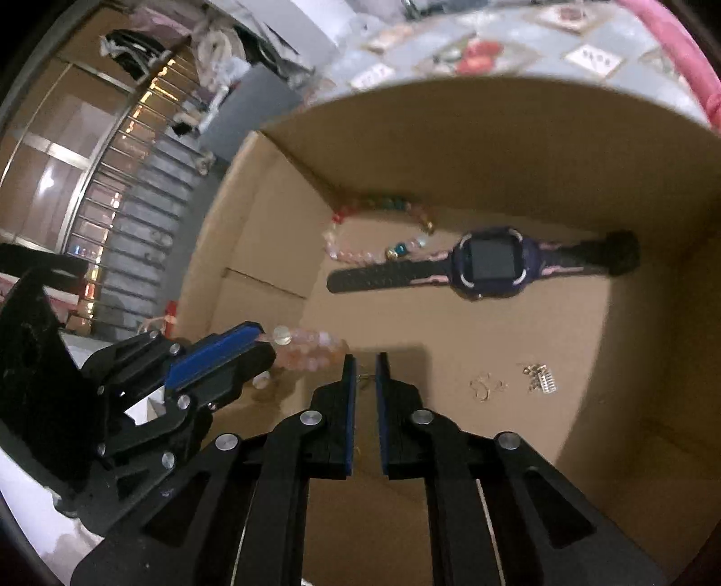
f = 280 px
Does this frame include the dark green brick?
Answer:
No.
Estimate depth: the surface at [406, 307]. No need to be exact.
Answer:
180 millimetres.
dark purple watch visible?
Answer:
Yes.
